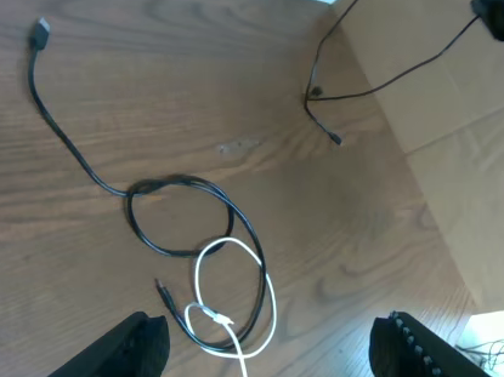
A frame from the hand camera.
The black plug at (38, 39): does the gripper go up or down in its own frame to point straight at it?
Up.
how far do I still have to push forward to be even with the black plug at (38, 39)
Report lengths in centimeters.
Roughly 36.9 cm.
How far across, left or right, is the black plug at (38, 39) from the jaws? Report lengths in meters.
Left: 0.245 m.
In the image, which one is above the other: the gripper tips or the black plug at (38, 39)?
The black plug at (38, 39).
